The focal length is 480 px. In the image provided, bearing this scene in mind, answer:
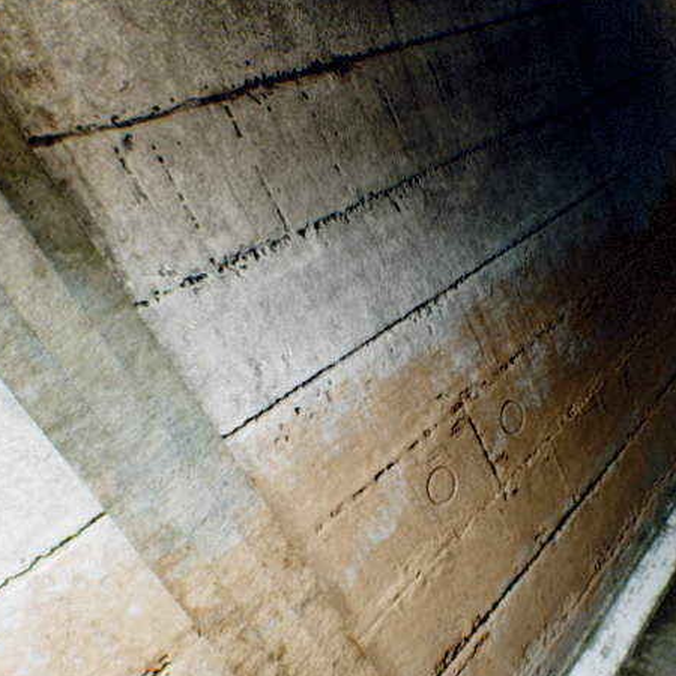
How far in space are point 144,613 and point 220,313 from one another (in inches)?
26.2

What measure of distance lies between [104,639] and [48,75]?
43.0 inches

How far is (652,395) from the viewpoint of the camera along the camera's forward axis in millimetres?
2020

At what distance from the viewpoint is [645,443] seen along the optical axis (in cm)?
196

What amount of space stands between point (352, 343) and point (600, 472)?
1238 mm

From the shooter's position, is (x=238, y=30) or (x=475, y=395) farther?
(x=475, y=395)

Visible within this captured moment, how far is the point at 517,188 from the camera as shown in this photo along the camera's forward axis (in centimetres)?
169

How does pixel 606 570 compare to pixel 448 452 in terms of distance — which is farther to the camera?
pixel 606 570

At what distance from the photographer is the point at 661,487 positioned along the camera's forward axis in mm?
2001

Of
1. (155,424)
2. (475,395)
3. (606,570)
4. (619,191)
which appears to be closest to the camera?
(155,424)

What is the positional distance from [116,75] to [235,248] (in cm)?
39

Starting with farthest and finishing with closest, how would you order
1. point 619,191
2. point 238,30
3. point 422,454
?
point 619,191, point 422,454, point 238,30

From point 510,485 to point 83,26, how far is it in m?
1.60

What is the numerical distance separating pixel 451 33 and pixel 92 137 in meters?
1.13

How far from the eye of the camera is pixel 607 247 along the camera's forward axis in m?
1.94

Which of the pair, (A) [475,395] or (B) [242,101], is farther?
(A) [475,395]

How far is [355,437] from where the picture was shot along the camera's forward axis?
50.5 inches

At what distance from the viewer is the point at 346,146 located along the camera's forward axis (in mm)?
1365

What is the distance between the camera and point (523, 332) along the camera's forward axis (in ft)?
5.39

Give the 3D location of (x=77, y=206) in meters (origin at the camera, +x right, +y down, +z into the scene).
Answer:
(-0.50, -0.25, 1.04)

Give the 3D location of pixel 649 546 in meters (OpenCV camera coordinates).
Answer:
(1.37, 0.91, 1.88)

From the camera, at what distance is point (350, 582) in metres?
1.23

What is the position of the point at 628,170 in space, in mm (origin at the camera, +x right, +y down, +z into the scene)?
(1269, -719, 2059)
